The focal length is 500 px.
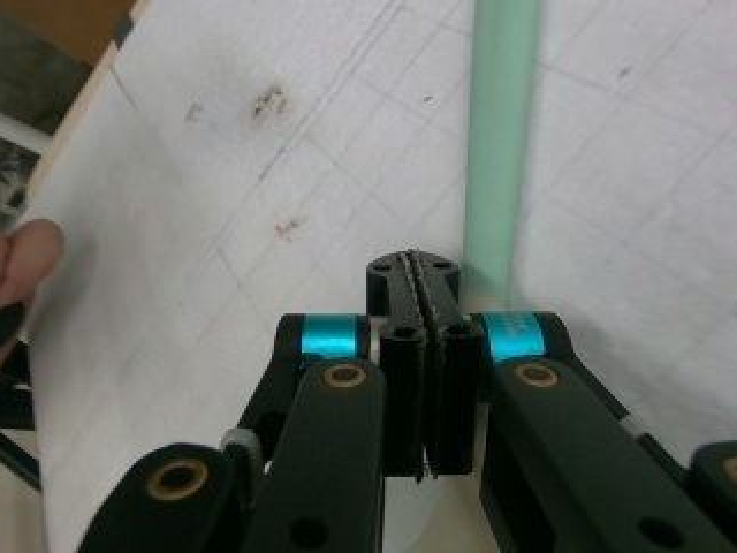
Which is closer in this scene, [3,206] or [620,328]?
[620,328]

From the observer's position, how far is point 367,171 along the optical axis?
13.6 cm

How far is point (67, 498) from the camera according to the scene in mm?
179

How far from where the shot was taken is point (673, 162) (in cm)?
8.9

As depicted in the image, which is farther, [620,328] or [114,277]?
[114,277]

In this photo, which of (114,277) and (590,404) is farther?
(114,277)

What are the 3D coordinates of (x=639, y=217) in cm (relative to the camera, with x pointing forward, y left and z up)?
(9.0, -4.8, 1.0)

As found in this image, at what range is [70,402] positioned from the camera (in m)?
0.201

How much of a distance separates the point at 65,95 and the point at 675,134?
269.8 cm

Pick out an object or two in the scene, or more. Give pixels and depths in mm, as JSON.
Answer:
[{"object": "handle", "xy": [498, 139], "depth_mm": 109}]

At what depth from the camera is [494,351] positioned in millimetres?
76

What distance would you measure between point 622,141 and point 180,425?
0.457 feet

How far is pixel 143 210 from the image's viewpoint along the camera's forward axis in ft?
0.695

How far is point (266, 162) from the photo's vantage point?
16.7 centimetres

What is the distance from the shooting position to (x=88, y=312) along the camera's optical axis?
0.707 ft

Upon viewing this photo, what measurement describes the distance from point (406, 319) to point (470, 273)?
22mm

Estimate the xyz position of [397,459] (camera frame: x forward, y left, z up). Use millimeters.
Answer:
(75, -4, -27)
